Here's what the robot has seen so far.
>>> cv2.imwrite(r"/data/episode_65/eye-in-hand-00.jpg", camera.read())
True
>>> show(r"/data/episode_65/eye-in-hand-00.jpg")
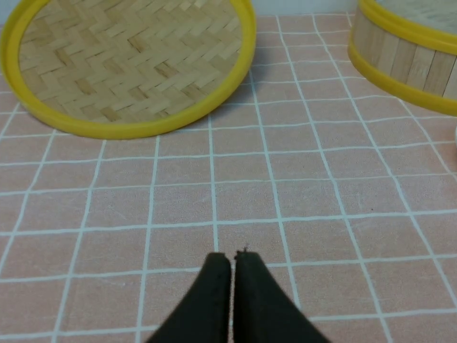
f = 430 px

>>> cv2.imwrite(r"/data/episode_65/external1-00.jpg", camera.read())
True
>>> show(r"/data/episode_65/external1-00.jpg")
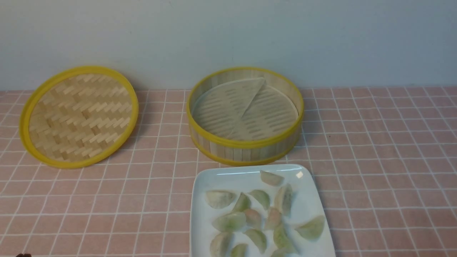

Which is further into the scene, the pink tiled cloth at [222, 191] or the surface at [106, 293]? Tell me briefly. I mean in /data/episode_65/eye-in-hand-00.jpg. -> The pink tiled cloth at [222, 191] is further away.
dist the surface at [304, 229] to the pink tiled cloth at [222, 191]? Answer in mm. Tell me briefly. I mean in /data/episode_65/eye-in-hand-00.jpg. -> Best guess: 71 millimeters.
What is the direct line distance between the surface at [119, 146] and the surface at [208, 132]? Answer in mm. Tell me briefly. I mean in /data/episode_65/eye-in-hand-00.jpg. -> Just about 81 millimeters.
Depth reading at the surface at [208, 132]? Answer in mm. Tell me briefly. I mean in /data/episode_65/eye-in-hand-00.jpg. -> Somewhere near 398 millimeters.
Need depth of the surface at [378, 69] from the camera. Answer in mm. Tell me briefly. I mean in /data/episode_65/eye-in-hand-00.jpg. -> Roughly 446 millimeters.
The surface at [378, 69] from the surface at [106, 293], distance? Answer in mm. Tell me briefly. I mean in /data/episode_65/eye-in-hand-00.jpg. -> Roughly 342 millimeters.
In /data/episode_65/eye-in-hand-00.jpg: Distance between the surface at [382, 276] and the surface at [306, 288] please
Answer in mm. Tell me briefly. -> Just about 51 millimeters.
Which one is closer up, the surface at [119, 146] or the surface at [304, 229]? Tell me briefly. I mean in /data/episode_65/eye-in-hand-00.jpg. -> Looks like the surface at [304, 229].
